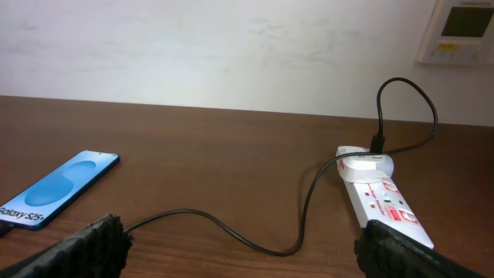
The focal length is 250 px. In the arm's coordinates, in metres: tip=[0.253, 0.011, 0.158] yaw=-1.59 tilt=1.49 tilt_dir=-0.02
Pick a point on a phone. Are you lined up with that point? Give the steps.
Phone: pixel (29, 211)
Spot straight below the gripper: below the picture
Offset right in the picture ≈ -0.264 m
Offset up in the picture ≈ 0.155 m
Picture right, in the arm's axes = (cos(yaw), sin(yaw)) = (cos(-1.59), sin(-1.59)) = (-0.019, -1.000)
Picture up, in the arm's axes = (-sin(yaw), cos(yaw)) = (1.000, -0.019)
Move = offset right × picture right + offset up × picture up = -0.264 × (-0.019, -1.000) + 0.155 × (1.000, -0.019) = (0.160, 0.261) m
New position = tip + move = (0.253, 0.011) + (0.160, 0.261) = (0.413, 0.272) m
Length of the move = √(0.160² + 0.261²) = 0.306 m
Lined up (within 0.02 m)? 0.306 ≥ 0.02, so no
